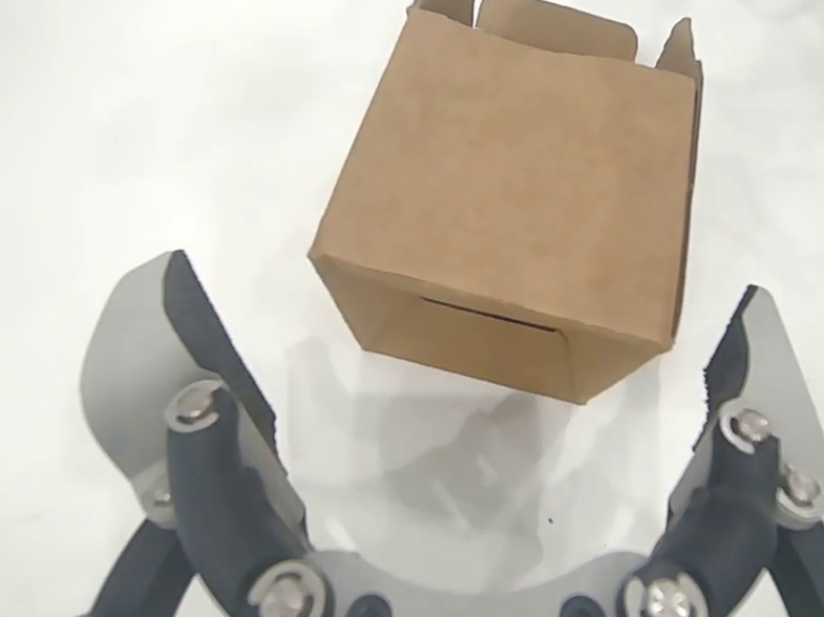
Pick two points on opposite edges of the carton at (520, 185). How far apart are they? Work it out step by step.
True span ≈ 7.9 cm
Opposite edges: (353, 145), (689, 226)
Span in the image = √((689 − 353)² + (226 − 145)²) = 346 px
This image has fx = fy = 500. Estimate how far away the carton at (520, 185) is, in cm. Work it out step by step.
Distance = focal length × true span ÷ span in the image = 500 × 7.9 ÷ 346 = 11.4 cm
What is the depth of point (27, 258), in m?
0.181
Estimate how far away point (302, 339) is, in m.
0.178
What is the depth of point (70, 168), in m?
0.198
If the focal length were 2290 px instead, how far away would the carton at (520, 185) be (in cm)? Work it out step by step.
Distance = focal length × true span ÷ span in the image = 2290 × 7.9 ÷ 346 = 52.3 cm
